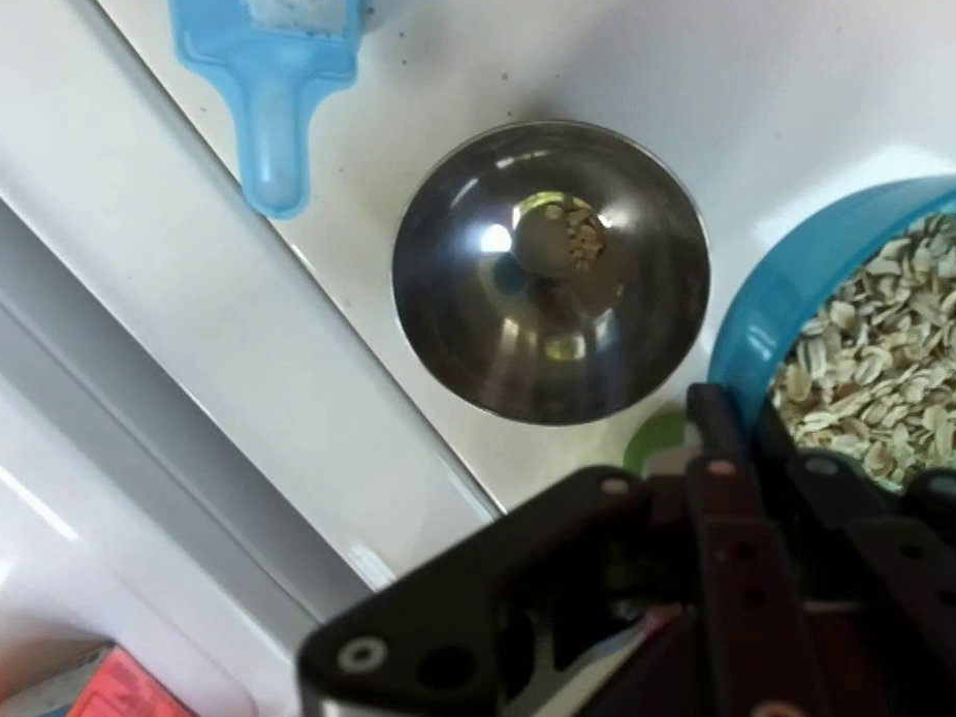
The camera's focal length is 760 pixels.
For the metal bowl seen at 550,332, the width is 12 cm.
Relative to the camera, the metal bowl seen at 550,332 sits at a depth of 33 cm.
